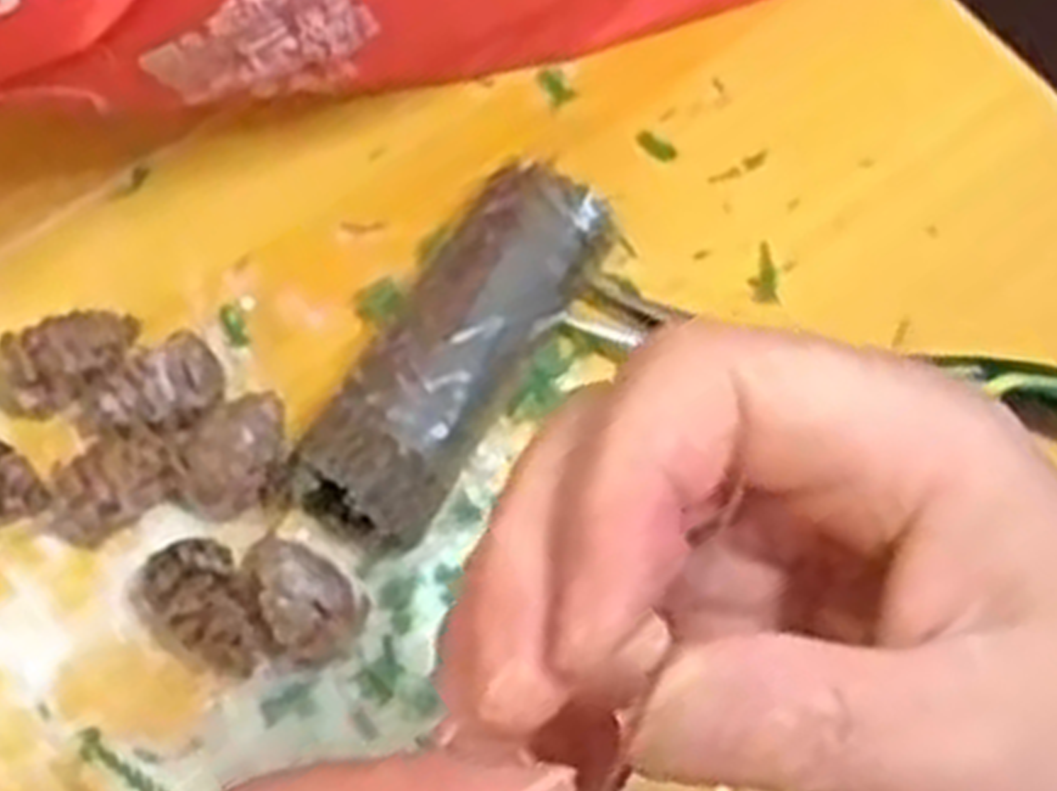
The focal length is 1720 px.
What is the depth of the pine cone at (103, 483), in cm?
42.3
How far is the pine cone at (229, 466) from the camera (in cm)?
42.7
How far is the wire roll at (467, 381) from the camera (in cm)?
43.3
